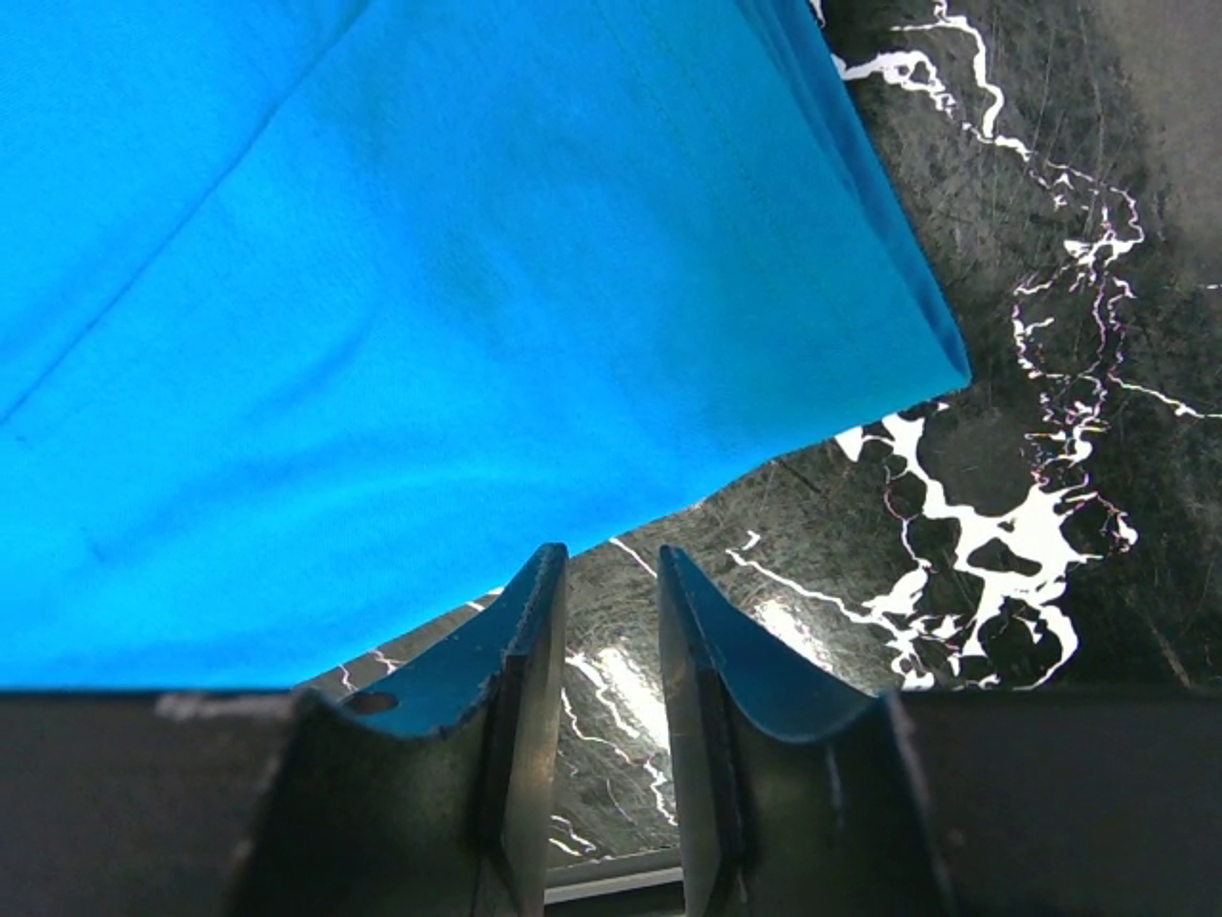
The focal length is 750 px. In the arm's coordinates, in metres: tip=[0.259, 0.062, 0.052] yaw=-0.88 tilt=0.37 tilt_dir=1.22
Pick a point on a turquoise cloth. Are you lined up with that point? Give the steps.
Turquoise cloth: pixel (392, 297)
Going straight down, the gripper lands at: (643, 460)
Error right in the image ≈ -0.058 m
Error up in the image ≈ 0.039 m
Image right, in the arm's axes = (cos(yaw), sin(yaw)) = (cos(-0.88), sin(-0.88)) = (0.637, -0.771)
Image up, in the arm's axes = (-sin(yaw), cos(yaw)) = (0.771, 0.637)
Move = error right × image right + error up × image up = -0.058 × (0.637, -0.771) + 0.039 × (0.771, 0.637) = (-0.007, 0.070) m
Target = tip + move = (0.259, 0.062) + (-0.007, 0.070) = (0.252, 0.132) m
Distance to move = √((-0.007)² + 0.070²) = 0.070 m
Lined up (within 0.02 m)? 0.070 ≥ 0.02, so no
